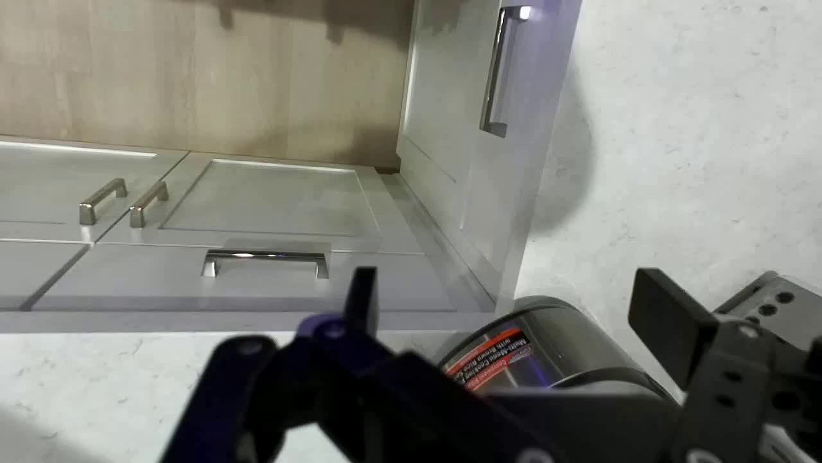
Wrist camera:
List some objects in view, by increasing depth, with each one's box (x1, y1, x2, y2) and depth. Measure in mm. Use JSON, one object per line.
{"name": "white kitchen cabinet", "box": [0, 242, 87, 311], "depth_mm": 509}
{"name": "white kitchen cabinet", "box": [398, 0, 580, 314], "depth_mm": 625}
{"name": "white kitchen cabinet", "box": [0, 137, 186, 242], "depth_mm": 744}
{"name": "white kitchen cabinet", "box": [101, 153, 421, 254], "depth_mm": 815}

